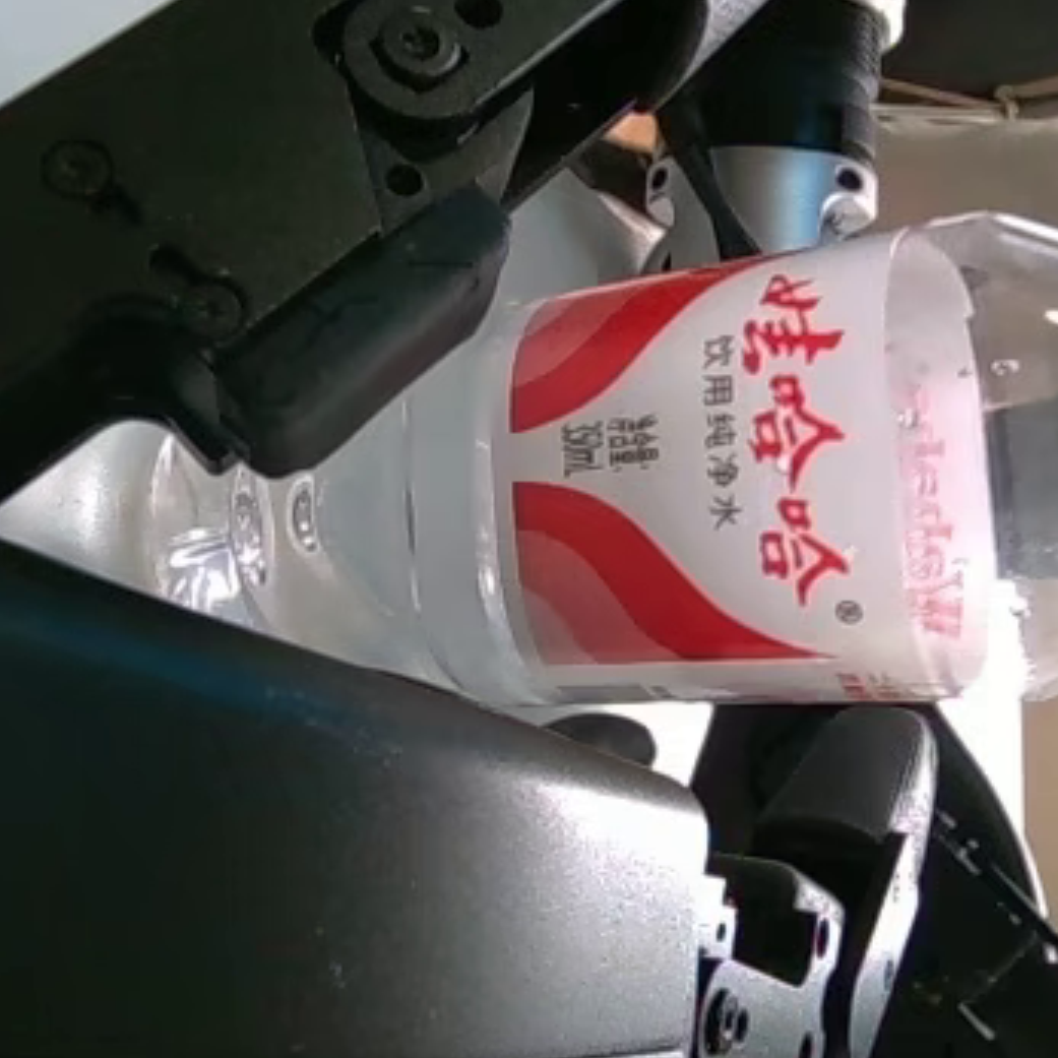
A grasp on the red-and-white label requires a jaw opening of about 0.053 m.
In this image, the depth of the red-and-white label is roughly 0.124 m.
